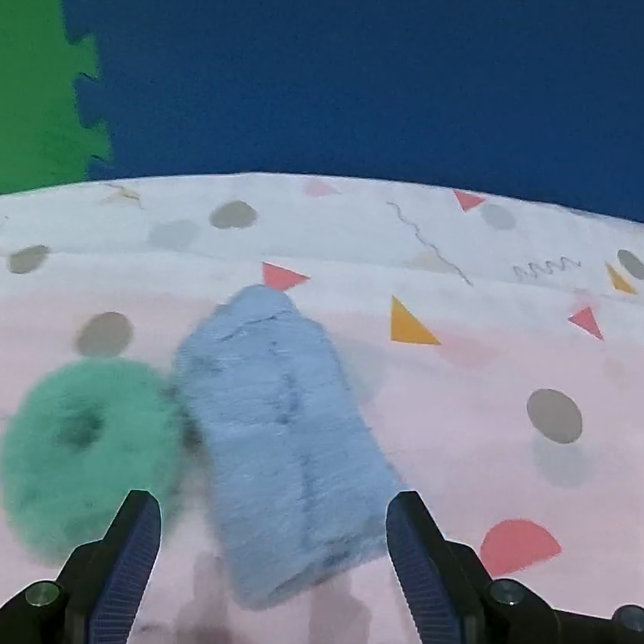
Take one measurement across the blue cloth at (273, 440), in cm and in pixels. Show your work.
True size ≈ 10.7 cm
Edge pixels: (215, 312), (333, 573)
Size in pixels = sqrt((333 - 215)^2 + (573 - 312)^2) = 286 px
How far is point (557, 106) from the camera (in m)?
0.266
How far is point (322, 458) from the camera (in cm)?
14.6
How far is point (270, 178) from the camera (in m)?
0.324
